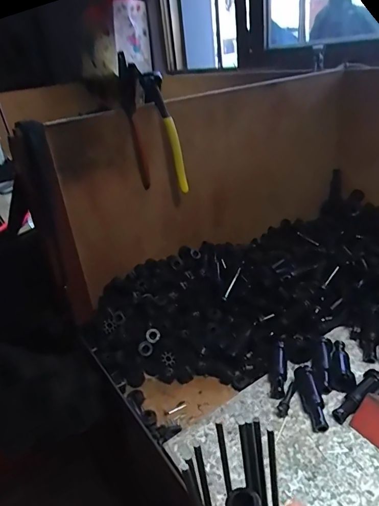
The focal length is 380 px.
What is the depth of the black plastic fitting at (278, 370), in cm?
42.4
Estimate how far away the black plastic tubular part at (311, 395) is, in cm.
38.7
